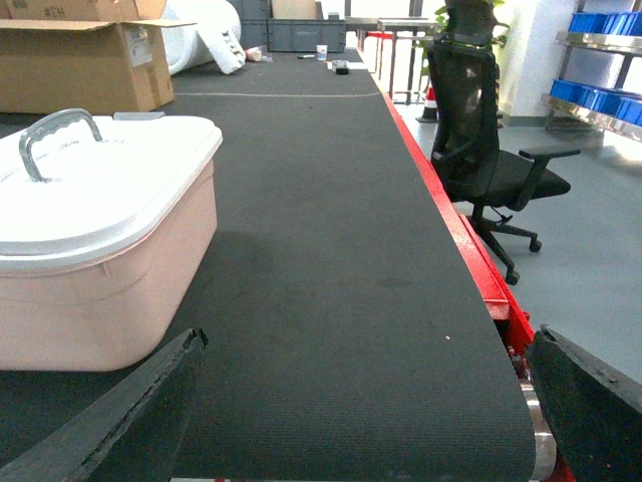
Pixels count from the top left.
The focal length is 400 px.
How far off is the grey handle from whoever took this picture? Roughly is fine. Reply in plain English.
Looks like 38cm.
Tell me which way, left or right, the TCP should go for the grey handle. Reply in plain English.
Confirmed: left.
